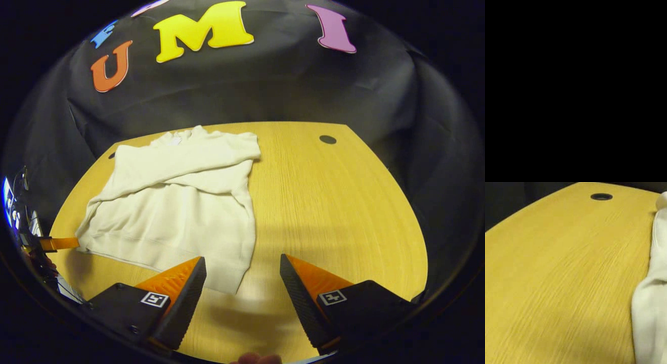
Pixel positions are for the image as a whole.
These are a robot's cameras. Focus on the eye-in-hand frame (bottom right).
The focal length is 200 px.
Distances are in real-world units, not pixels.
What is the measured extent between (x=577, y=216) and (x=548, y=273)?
175mm

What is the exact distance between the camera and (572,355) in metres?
0.169

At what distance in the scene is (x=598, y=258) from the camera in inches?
10.64

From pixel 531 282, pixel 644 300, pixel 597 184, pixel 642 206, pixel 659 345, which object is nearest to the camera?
pixel 659 345

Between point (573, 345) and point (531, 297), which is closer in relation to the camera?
point (573, 345)

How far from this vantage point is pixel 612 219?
0.361m

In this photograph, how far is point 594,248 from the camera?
289 mm

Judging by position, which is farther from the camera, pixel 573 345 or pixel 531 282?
pixel 531 282

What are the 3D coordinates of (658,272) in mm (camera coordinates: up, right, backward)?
(2, 97, -224)

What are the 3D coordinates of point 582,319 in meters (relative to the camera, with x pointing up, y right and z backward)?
(-0.052, 0.006, -0.197)

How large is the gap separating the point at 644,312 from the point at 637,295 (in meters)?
0.025

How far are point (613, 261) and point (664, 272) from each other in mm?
70

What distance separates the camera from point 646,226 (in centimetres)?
34.0

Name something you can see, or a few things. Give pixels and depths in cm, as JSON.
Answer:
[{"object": "tabletop", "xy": [523, 318], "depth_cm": 20.6}]

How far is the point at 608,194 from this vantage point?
18.79 inches

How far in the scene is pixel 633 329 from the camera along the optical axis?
0.177m

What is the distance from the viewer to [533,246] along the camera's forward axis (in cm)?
30.4

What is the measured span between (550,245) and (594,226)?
8.8cm
